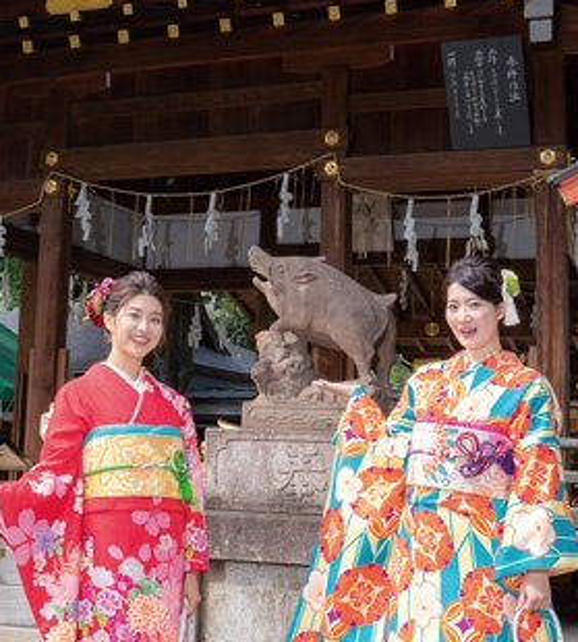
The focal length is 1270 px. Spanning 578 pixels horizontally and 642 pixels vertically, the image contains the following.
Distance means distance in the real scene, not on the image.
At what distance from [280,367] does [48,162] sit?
583 centimetres

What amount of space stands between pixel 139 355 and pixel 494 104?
5386 mm

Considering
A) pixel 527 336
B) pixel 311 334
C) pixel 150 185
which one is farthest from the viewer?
pixel 527 336

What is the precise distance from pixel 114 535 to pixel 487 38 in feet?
19.0

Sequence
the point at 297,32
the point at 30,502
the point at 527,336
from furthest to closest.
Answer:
1. the point at 527,336
2. the point at 297,32
3. the point at 30,502

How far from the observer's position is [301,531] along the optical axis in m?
4.17

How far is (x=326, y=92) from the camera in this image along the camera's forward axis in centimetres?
923

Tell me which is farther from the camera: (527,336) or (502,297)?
(527,336)

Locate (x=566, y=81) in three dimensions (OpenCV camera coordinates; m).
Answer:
(1.93, -1.66, 8.83)

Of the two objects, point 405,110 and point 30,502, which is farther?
point 405,110

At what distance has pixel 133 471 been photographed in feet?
12.2

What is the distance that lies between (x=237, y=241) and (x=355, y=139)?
12.6 feet

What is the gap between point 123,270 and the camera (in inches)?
515

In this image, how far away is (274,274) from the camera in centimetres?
482

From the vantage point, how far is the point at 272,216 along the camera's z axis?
501 inches

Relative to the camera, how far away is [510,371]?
12.3 feet

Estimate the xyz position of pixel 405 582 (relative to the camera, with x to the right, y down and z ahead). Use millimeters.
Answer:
(333, 755, 3775)

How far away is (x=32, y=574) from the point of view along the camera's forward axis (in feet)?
12.2

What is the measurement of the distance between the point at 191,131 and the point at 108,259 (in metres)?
3.17

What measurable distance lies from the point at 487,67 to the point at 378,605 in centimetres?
539

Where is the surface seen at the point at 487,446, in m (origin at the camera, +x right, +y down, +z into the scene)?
(0.56, 0.35, 3.70)

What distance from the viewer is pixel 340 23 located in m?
9.03
